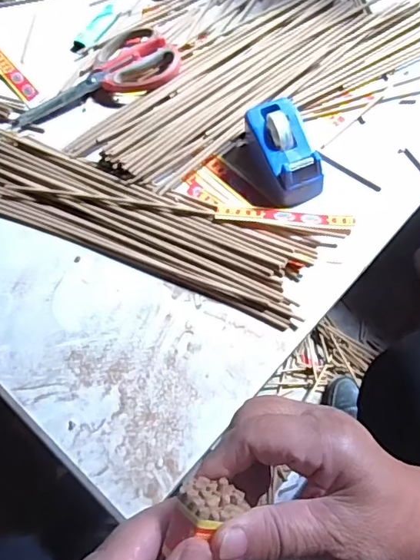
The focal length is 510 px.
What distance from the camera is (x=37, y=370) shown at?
0.472 m

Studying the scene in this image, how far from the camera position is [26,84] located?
24.83 inches

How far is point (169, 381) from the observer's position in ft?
1.479

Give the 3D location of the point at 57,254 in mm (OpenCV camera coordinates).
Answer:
(-150, -25, 521)

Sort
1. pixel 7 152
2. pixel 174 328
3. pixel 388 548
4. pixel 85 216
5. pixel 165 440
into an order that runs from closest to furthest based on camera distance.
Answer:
1. pixel 388 548
2. pixel 165 440
3. pixel 174 328
4. pixel 85 216
5. pixel 7 152

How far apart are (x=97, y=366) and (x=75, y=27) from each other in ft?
1.496

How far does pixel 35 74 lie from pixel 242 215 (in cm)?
33.6

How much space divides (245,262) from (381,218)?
5.76 inches

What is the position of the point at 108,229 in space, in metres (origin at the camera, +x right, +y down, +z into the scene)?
(-0.101, -0.051, 0.520)

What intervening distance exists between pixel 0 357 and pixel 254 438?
0.332 m

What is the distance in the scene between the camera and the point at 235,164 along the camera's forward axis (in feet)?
1.795

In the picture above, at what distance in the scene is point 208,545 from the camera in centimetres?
20.3

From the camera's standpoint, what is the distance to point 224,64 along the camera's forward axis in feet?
1.956

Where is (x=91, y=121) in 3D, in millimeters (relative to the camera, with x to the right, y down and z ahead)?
(-135, -183, 599)

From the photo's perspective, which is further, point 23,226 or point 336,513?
point 23,226

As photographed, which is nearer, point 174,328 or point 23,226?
point 174,328

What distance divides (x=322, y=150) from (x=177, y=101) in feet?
0.571

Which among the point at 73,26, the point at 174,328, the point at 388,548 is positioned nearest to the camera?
the point at 388,548

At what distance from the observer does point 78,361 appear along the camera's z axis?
0.471m

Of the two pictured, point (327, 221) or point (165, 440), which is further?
point (327, 221)

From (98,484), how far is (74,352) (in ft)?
0.388

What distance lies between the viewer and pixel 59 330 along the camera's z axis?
486 mm

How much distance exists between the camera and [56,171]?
22.08 inches
